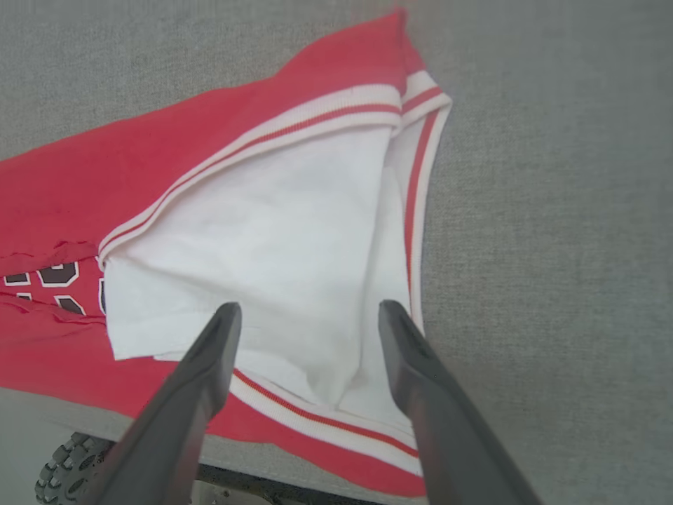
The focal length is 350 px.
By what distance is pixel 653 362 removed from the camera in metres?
0.122

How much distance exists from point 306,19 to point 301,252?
4.12 inches

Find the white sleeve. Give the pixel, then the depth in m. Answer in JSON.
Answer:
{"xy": [278, 224], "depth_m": 0.135}

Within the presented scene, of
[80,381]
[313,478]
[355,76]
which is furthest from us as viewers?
[80,381]

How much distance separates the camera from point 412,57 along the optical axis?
136mm

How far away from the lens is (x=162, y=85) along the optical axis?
16.9 cm

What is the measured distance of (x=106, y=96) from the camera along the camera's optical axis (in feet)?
0.589

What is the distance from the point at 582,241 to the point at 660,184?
29 mm

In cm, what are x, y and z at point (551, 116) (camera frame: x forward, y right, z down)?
(12.7, 7.5, -4.8)

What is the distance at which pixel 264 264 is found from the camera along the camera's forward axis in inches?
5.44

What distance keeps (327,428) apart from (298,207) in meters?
0.093

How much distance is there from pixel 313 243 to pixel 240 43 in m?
0.106

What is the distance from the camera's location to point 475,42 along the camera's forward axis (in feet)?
0.440

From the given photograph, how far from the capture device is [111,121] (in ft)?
0.584

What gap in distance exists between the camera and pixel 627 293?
122 millimetres

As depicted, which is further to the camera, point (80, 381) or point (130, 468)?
point (80, 381)

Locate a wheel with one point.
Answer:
[68,469]

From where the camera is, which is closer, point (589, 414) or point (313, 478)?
point (589, 414)

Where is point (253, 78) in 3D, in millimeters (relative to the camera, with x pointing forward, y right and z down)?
(156, -38, -80)
